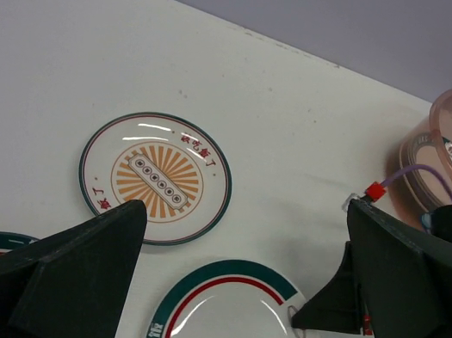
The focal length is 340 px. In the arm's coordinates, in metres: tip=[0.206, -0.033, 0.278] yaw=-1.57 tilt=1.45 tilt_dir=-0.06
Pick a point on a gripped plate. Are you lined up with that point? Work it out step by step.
Gripped plate: at (232, 329)
Going straight down, the gripper lands at: (147, 307)
Offset right in the picture ≈ 0.102 m
Offset up in the picture ≈ -0.019 m
Picture right, in the arm's axes = (cos(yaw), sin(yaw)) = (cos(-1.57), sin(-1.57)) = (0.001, -1.000)
Picture up, in the arm's axes = (-sin(yaw), cos(yaw)) = (1.000, 0.001)
Move = offset right × picture right + offset up × picture up = 0.102 × (0.001, -1.000) + (-0.019) × (1.000, 0.001) = (-0.019, -0.102) m
New position = tip + move = (0.206, -0.033) + (-0.019, -0.102) = (0.187, -0.135) m
Distance to move = √((-0.019)² + (-0.102)²) = 0.104 m
Lined up (within 0.02 m)? 0.104 ≥ 0.02, so no
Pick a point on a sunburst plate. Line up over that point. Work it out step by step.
Sunburst plate: at (155, 178)
Going straight down, the gripper lands at: (147, 307)
Offset right in the picture ≈ -0.017 m (measured parallel to the ground, though from here the point appears right of the landing spot)
Offset up in the picture ≈ 0.165 m
Picture right, in the arm's axes = (cos(yaw), sin(yaw)) = (cos(-1.57), sin(-1.57)) = (0.001, -1.000)
Picture up, in the arm's axes = (-sin(yaw), cos(yaw)) = (1.000, 0.001)
Move = offset right × picture right + offset up × picture up = -0.017 × (0.001, -1.000) + 0.165 × (1.000, 0.001) = (0.165, 0.017) m
New position = tip + move = (0.206, -0.033) + (0.165, 0.017) = (0.371, -0.016) m
Distance to move = √(0.165² + 0.017²) = 0.166 m
Already lined up (within 0.02 m)? 0.166 ≥ 0.02, so no
